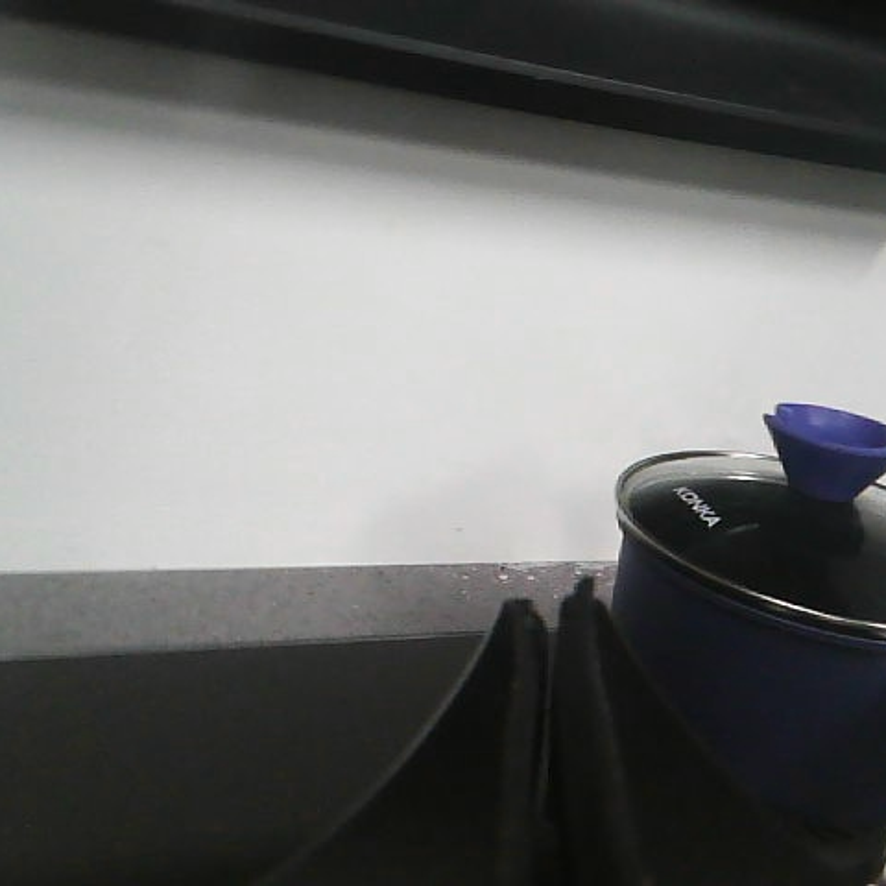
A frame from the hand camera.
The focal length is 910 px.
Is the pot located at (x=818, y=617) to the gripper's left or to its right? Reply in plain English. From what I can see, right.
How much approach distance remains between the fingertips and the pot? Reply in plain English. Looks like 0.161m.
